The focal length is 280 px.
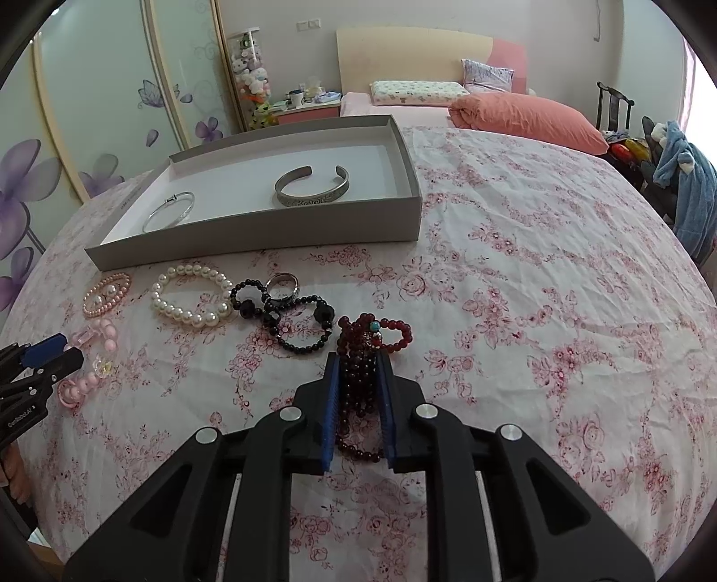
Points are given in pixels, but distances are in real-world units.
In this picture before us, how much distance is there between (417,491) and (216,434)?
82 mm

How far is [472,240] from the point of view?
182 mm

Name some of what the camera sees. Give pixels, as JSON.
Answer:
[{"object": "dark red bead strand", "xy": [365, 358]}]

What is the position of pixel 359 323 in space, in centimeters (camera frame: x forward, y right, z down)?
(13.2, 0.0, 1.6)

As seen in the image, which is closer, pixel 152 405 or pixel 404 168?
pixel 152 405

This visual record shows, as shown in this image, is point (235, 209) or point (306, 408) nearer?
point (306, 408)

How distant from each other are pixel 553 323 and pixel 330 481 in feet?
0.481

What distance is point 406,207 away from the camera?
16.2 centimetres

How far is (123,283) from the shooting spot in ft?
0.626

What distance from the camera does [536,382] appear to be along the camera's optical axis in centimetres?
11.4

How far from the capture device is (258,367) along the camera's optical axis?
0.442 ft

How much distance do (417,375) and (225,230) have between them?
154 mm

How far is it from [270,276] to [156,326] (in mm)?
94

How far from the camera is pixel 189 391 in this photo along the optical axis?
0.413ft

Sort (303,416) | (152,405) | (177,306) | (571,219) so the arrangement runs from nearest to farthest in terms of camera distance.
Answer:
(303,416) → (152,405) → (177,306) → (571,219)

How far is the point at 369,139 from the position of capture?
1.002 ft

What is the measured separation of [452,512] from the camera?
0.041m

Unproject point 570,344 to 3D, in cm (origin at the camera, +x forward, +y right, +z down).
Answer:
(12.3, 12.3, 3.2)
